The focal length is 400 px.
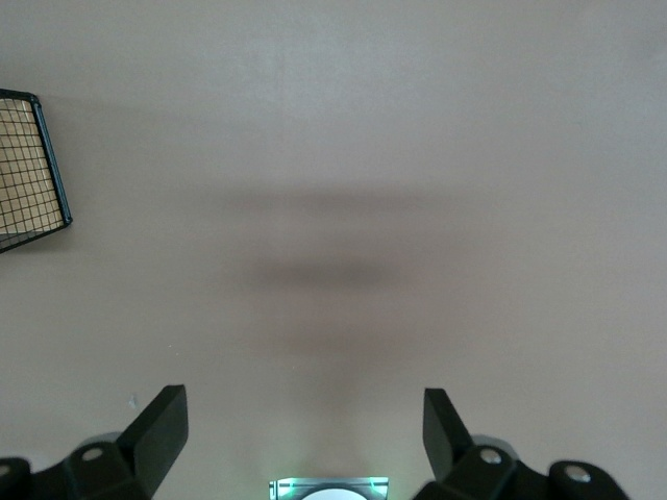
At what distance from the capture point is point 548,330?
0.593m

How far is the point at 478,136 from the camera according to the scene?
503 millimetres

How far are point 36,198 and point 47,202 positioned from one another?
0.011m

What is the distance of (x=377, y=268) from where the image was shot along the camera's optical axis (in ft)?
1.805

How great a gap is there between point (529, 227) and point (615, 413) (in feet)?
1.195

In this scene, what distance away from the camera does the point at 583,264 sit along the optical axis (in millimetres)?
563

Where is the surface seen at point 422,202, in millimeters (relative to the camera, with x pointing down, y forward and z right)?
(-64, 525, 112)

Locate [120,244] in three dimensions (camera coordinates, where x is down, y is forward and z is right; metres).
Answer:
(-0.010, 0.524, -0.282)

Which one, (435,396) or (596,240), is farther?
(596,240)

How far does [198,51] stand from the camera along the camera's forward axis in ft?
1.510

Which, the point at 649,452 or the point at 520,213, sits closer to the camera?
the point at 520,213

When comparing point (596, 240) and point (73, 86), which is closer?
point (73, 86)

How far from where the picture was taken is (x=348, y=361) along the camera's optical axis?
0.594 metres

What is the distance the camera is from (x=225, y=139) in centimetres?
49.1

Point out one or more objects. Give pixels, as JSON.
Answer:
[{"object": "wire basket", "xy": [31, 168]}]

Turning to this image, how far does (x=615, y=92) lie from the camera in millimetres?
494

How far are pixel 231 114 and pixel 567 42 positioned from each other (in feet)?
1.341

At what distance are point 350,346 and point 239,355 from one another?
16.2 centimetres
